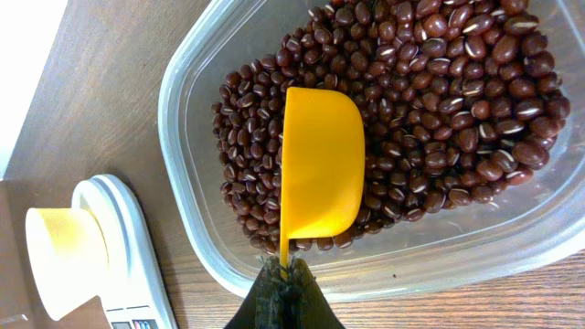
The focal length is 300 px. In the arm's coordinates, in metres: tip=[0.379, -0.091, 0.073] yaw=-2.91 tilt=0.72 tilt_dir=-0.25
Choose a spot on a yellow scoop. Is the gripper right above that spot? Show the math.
Yellow scoop: at (324, 146)
Spot straight below the gripper: (335, 244)
Error right in the picture ≈ 0.002 m
Error up in the picture ≈ 0.040 m
Picture right, in the arm's axes = (cos(yaw), sin(yaw)) = (cos(-2.91), sin(-2.91)) = (-0.973, -0.230)
Picture up, in the arm's axes = (-sin(yaw), cos(yaw)) = (0.230, -0.973)
Move = error right × picture right + error up × picture up = 0.002 × (-0.973, -0.230) + 0.040 × (0.230, -0.973) = (0.007, -0.039) m
New position = tip + move = (0.379, -0.091) + (0.007, -0.039) = (0.386, -0.130) m
Length of the move = √(0.007² + (-0.039)²) = 0.040 m
Lined up (within 0.02 m)? 0.040 ≥ 0.02, so no
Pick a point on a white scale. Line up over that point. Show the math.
White scale: at (134, 301)
Spot straight below the gripper: (335, 244)
Error right in the picture ≈ -0.266 m
Error up in the picture ≈ -0.143 m
Picture right, in the arm's axes = (cos(yaw), sin(yaw)) = (cos(-2.91), sin(-2.91)) = (-0.973, -0.230)
Picture up, in the arm's axes = (-sin(yaw), cos(yaw)) = (0.230, -0.973)
Move = error right × picture right + error up × picture up = -0.266 × (-0.973, -0.230) + (-0.143) × (0.230, -0.973) = (0.226, 0.200) m
New position = tip + move = (0.379, -0.091) + (0.226, 0.200) = (0.605, 0.109) m
Length of the move = √(0.226² + 0.200²) = 0.302 m
Already lined up (within 0.02 m)? 0.302 ≥ 0.02, so no
